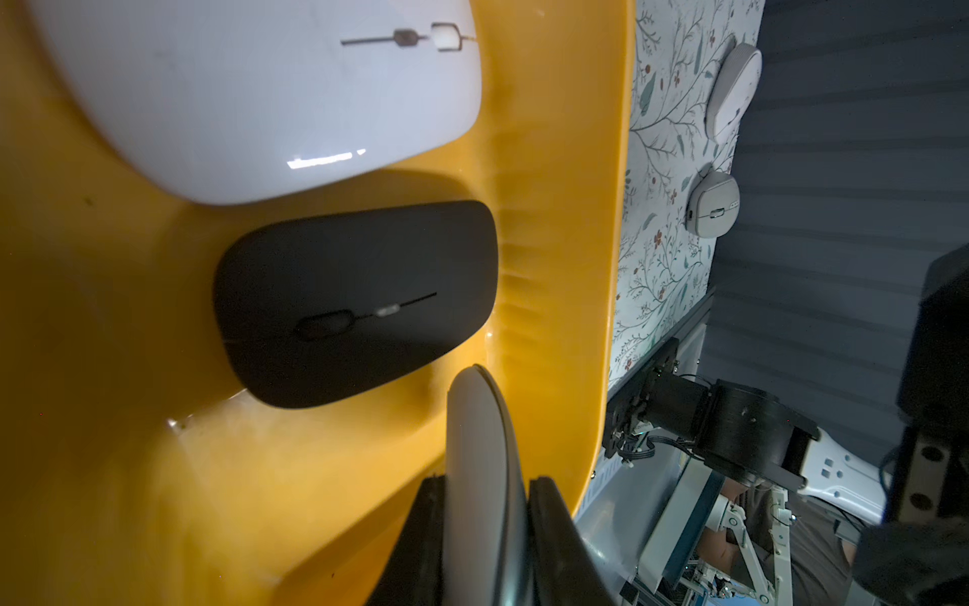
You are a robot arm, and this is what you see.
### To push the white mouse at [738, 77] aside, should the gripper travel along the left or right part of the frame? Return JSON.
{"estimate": "right"}

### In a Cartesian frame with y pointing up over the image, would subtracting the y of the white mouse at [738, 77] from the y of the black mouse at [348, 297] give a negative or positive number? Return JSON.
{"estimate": "negative"}

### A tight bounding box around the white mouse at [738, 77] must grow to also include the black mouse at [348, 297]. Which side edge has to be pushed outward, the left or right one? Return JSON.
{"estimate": "left"}

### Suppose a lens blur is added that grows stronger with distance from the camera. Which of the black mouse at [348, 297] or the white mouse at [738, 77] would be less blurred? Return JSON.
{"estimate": "the black mouse"}

